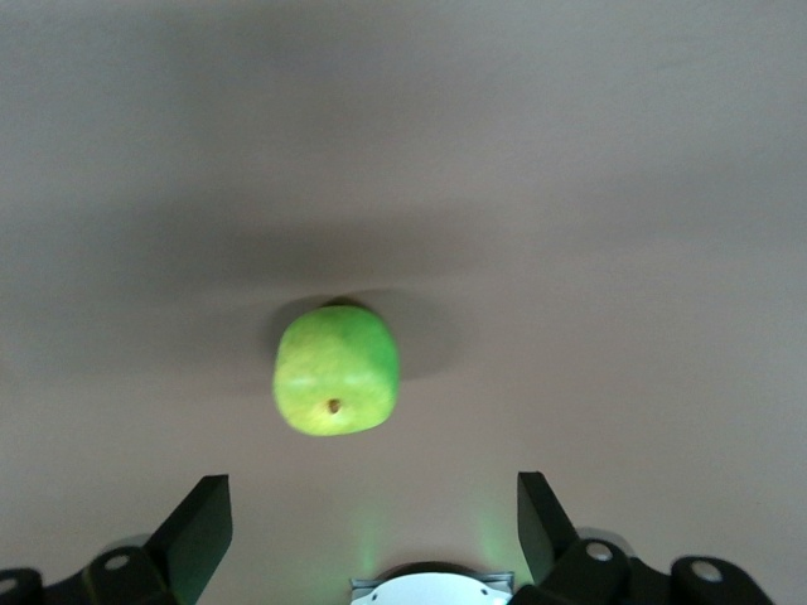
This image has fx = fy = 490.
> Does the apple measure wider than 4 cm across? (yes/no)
Yes
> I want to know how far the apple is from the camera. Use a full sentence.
As far as I can tell, the apple is 27.6 cm from the camera.
